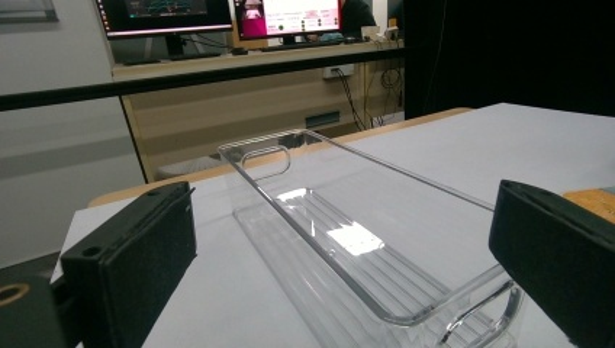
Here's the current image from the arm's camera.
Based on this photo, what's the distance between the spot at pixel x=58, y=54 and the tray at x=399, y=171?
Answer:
1320 mm.
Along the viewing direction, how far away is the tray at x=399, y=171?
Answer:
227 mm.
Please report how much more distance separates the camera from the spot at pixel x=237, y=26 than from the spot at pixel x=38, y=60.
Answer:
668 mm.
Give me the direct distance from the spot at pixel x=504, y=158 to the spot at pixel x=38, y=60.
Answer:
1386 mm.
